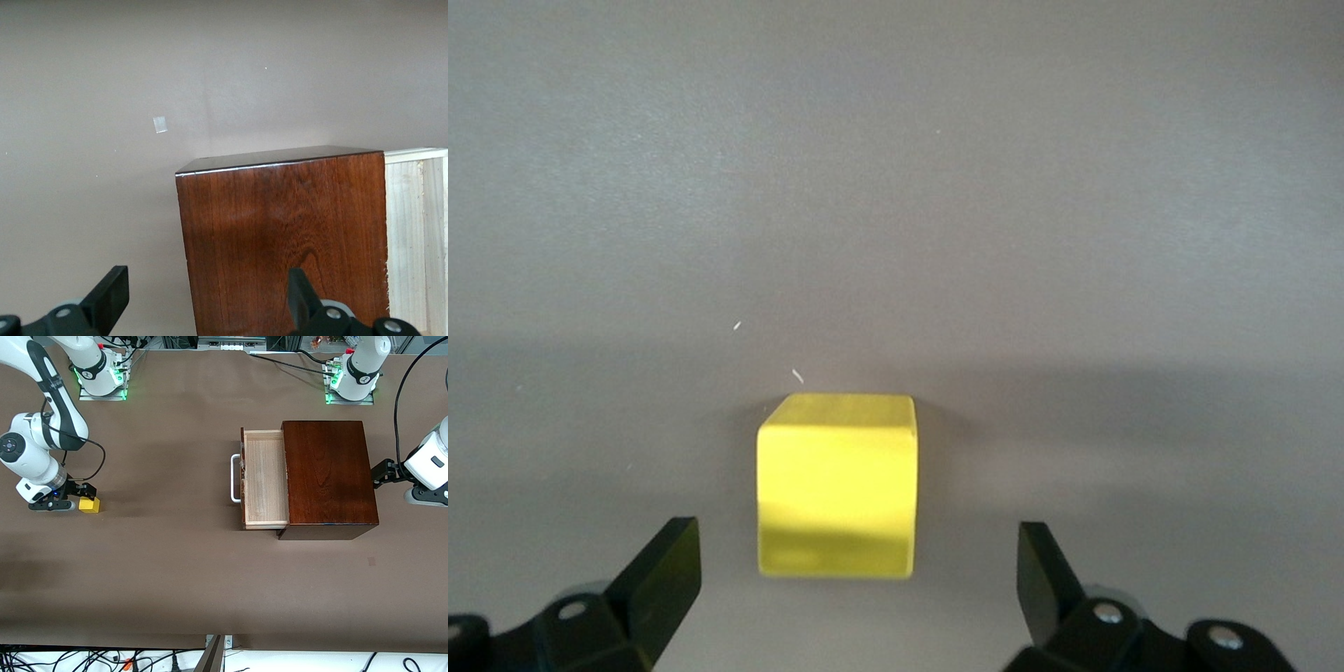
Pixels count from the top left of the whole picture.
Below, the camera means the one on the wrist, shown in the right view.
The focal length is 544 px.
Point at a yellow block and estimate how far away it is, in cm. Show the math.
Position in the image: (836, 483)
Opposite edges: (756, 486), (918, 486)
Span in pixels = 918 - 756 = 162 px
Physical span ~ 4.9 cm
Distance = focal length * physical span / span in pixels = 544 * 4.9 / 162 = 16.5 cm
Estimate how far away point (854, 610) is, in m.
0.224
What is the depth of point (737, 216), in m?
0.205
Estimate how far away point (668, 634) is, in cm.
13.0
